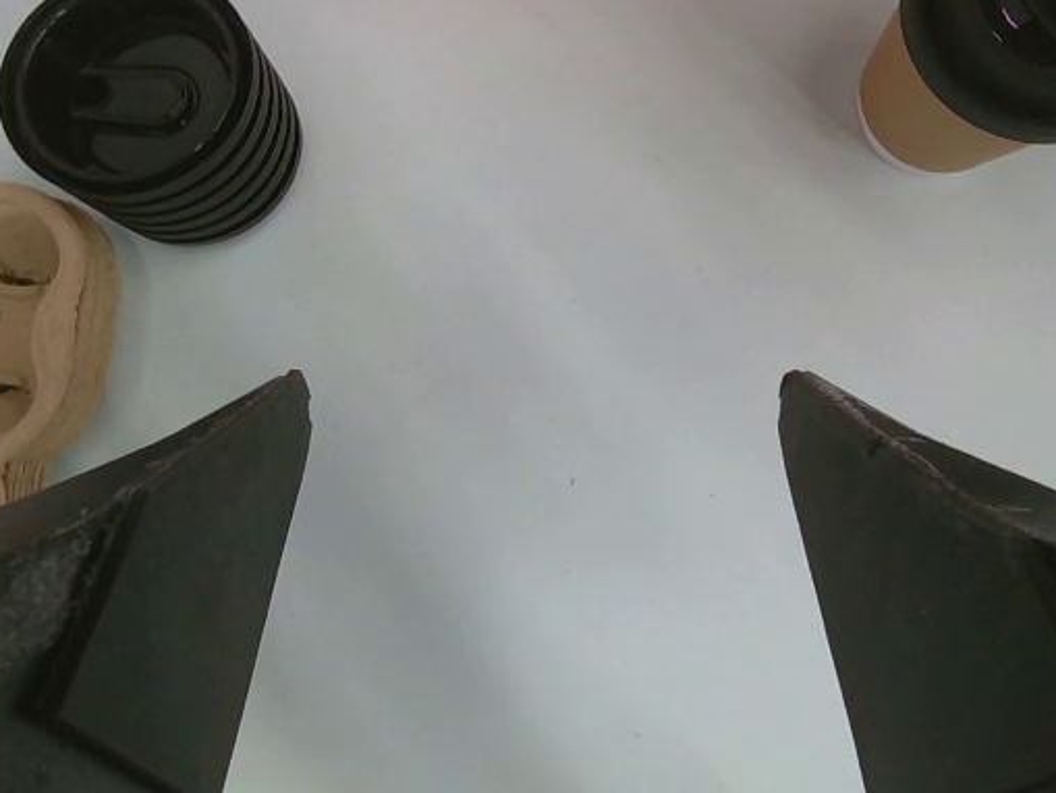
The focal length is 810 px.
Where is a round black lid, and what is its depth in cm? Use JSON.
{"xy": [125, 75], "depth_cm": 30.0}
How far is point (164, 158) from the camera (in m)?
0.292
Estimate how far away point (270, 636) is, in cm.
32.0
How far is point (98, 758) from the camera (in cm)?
8.2
